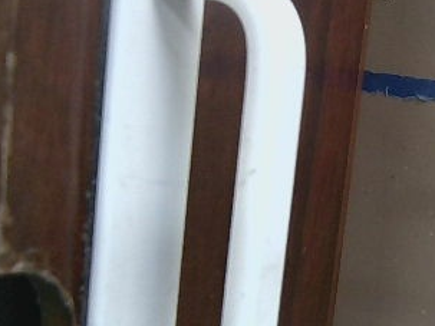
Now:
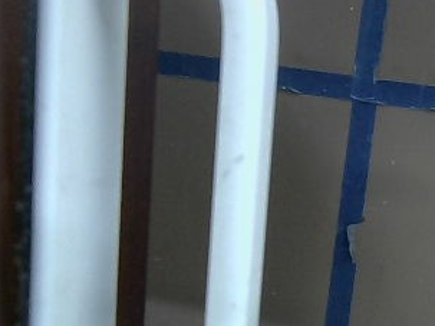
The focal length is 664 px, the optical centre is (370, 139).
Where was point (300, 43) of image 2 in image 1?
out of view
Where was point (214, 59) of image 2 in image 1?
out of view
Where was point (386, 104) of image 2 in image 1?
out of view
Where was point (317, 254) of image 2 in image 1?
out of view
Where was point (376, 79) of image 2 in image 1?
out of view
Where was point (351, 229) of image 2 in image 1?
out of view
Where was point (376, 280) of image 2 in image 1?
out of view
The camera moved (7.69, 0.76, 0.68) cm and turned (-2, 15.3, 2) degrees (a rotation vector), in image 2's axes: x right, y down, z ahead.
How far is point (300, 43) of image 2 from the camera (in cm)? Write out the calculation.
Same point in image 1: out of view, so can't triangulate
Depth ≈ 26.5 cm
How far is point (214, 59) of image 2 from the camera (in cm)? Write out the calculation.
Same point in image 1: out of view, so can't triangulate
Depth ≈ 27.0 cm
